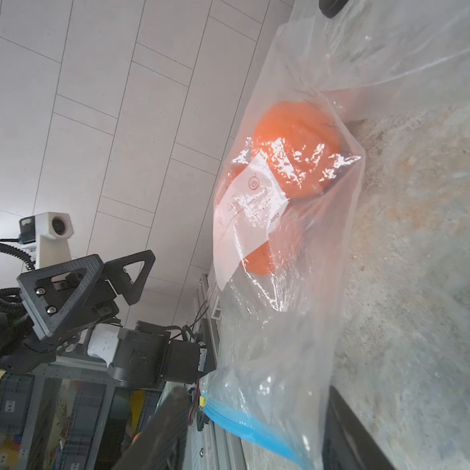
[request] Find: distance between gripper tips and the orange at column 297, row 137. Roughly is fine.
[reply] About 18 centimetres.
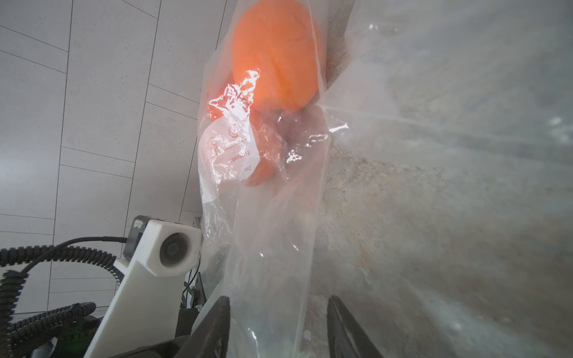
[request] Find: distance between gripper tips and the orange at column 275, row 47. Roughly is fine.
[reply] About 15 centimetres.
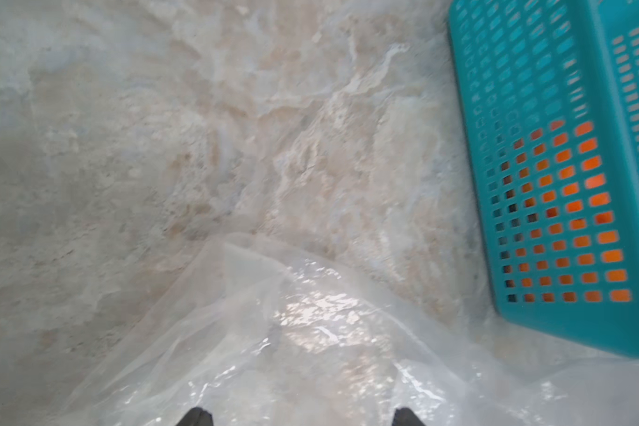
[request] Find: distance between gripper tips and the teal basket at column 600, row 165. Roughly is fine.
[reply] About 21 centimetres.
